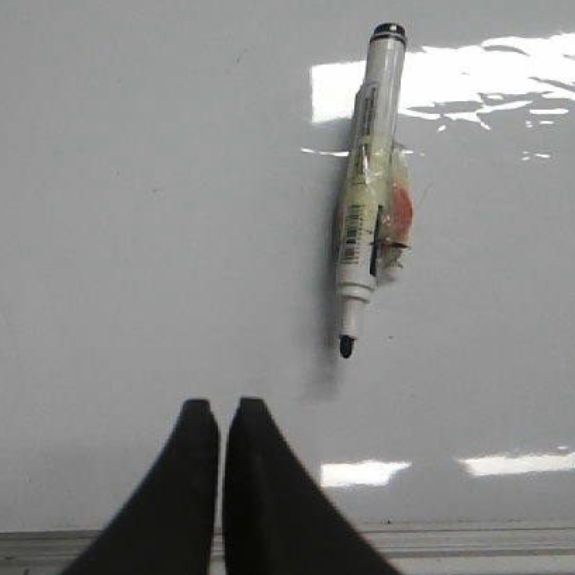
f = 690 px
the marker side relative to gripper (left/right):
right
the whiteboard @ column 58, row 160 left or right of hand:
left
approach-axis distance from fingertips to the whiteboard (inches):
7.7
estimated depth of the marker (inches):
10.2
